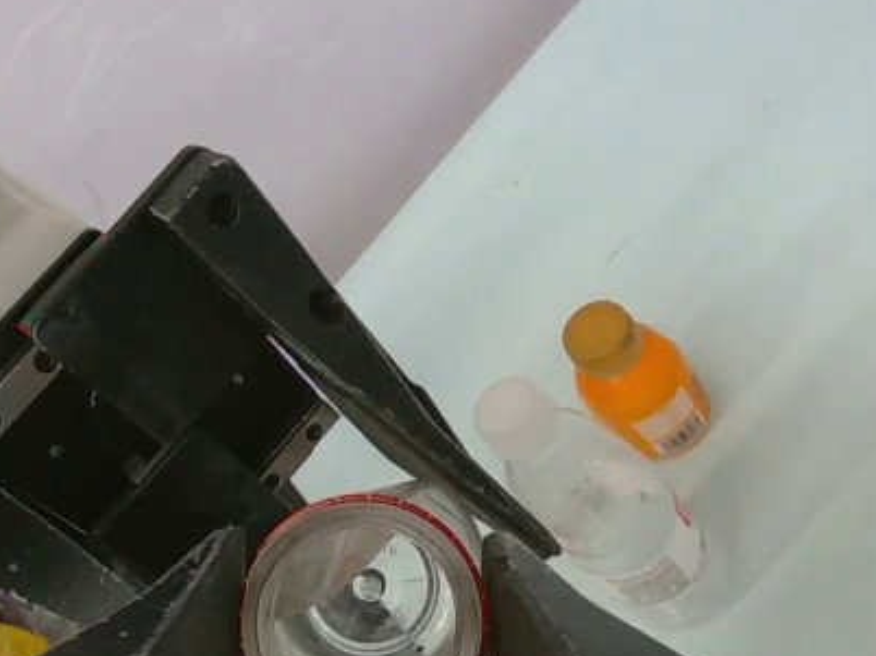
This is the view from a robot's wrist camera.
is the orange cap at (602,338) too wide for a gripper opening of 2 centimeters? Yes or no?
yes
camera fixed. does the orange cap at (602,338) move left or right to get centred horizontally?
left
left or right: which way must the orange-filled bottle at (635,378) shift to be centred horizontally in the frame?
left
